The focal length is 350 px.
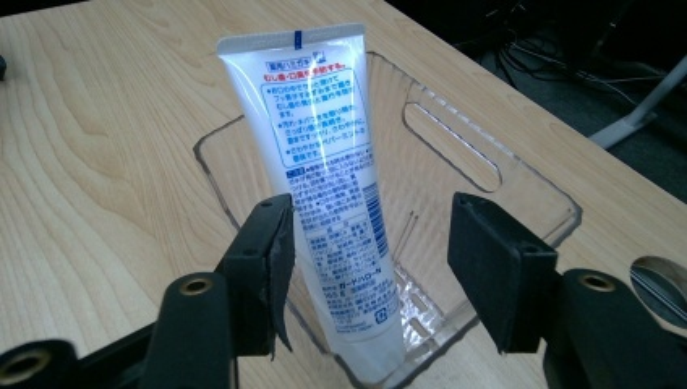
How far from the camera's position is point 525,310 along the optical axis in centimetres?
7.1

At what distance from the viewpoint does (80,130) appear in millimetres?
275

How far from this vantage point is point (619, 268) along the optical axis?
9.29 inches

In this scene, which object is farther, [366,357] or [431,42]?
[431,42]

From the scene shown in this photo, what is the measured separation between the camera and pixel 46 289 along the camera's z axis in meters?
0.200

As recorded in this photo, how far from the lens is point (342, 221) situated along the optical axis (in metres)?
0.138

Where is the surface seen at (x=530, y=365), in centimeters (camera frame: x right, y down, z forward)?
(10.4, 9.5, 19.4)

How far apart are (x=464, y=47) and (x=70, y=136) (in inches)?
58.70

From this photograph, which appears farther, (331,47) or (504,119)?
(504,119)

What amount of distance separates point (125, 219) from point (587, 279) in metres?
0.250

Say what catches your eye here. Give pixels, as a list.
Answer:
- clear bin [486,174]

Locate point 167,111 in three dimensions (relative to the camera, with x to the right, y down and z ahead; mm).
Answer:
(-147, -70, 294)

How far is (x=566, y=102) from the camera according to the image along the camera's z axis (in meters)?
1.423

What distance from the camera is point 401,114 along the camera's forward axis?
16.6 centimetres

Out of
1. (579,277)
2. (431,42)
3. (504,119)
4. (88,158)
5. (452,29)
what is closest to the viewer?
(579,277)

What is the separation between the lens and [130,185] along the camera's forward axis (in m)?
0.246

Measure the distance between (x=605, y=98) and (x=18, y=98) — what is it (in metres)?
1.828

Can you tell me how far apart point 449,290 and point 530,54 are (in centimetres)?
173.7
